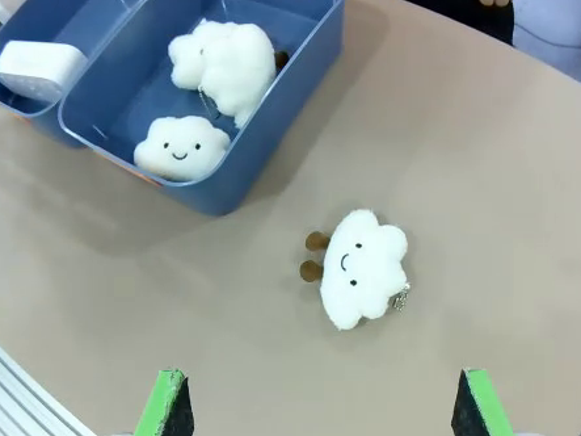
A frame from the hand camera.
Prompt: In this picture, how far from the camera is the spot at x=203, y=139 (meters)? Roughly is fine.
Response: It's 0.44 meters away.

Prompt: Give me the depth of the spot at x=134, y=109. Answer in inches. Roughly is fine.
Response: The spot at x=134, y=109 sits about 21 inches away.

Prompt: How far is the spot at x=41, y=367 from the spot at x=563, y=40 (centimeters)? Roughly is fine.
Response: About 190 centimeters apart.

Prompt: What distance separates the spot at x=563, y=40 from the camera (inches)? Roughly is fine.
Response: It's about 60 inches away.

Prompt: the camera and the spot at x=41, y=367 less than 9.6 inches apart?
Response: No.

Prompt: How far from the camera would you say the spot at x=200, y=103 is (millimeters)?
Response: Its depth is about 513 millimeters.

